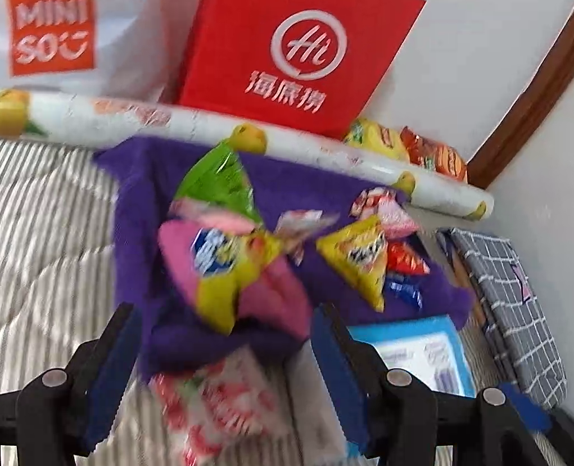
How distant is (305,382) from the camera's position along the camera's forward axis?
8.85 inches

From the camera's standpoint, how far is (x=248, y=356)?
21.2 cm

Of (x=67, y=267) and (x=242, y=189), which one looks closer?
(x=67, y=267)

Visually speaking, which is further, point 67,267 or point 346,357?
point 67,267

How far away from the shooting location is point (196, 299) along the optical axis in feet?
0.729

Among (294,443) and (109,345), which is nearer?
(109,345)

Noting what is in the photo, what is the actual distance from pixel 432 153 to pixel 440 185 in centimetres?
11.3

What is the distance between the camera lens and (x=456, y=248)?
47.1 centimetres

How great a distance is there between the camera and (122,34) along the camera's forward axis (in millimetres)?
245

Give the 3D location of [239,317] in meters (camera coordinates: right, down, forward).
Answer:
(-0.030, 0.056, 0.222)

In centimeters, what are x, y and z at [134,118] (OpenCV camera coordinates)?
(-13.9, -10.7, 28.7)

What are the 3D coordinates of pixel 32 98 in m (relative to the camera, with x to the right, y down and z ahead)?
(-0.230, -0.126, 0.236)

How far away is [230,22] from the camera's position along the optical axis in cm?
29.4

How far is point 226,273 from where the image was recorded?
0.220 meters

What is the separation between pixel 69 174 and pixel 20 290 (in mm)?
131

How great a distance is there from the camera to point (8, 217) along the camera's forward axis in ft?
0.703

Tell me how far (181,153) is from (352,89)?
0.224 meters

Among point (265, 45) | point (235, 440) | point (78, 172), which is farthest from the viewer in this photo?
point (265, 45)

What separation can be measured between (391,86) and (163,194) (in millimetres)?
438

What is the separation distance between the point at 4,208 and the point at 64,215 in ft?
0.184

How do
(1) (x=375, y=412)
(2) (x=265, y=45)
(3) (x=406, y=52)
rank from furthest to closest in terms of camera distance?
(3) (x=406, y=52) > (2) (x=265, y=45) > (1) (x=375, y=412)

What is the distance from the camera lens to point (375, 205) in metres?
0.383

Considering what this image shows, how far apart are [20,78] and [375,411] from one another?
0.363 meters
